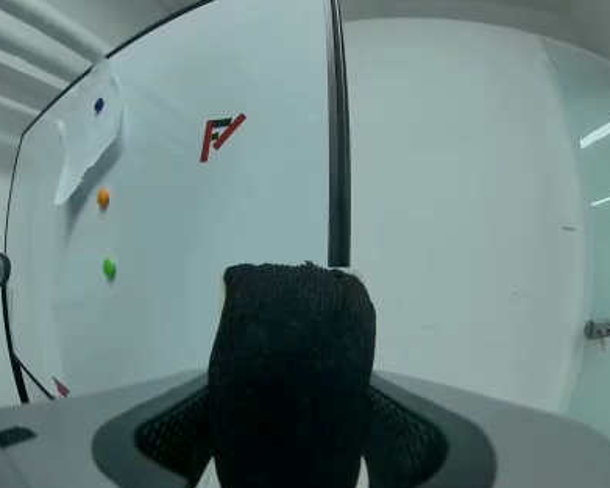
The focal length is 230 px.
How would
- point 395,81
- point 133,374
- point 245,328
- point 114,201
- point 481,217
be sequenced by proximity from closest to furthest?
point 245,328
point 481,217
point 395,81
point 133,374
point 114,201

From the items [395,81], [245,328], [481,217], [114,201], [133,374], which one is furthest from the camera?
[114,201]

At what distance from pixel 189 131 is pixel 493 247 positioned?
14.62 inches

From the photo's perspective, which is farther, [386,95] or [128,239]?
[128,239]

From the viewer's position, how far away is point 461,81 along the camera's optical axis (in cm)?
20.3

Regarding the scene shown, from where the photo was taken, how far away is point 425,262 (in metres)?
0.204

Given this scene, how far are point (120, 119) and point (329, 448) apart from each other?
0.472 m

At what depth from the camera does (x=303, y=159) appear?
0.778ft

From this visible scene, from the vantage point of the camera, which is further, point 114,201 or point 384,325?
point 114,201

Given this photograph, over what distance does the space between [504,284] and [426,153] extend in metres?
0.144

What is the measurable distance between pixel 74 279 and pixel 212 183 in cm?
36.4

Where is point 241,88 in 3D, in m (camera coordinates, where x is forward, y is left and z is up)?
(0.263, 0.078, 0.199)

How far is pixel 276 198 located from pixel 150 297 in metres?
0.216

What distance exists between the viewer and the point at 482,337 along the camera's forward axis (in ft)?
0.606

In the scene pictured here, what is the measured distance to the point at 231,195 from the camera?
25.4 centimetres

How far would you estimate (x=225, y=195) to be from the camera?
25.6cm

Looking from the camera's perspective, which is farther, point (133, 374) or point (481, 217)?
point (133, 374)

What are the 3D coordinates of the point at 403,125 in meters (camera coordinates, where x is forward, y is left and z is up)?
(0.216, -0.100, 0.119)

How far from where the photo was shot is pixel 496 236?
0.619 ft

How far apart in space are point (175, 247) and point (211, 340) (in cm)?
12.3

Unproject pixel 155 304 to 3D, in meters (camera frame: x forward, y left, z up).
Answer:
(0.272, 0.198, -0.081)

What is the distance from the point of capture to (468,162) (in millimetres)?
199

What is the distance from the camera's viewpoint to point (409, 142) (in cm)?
21.4
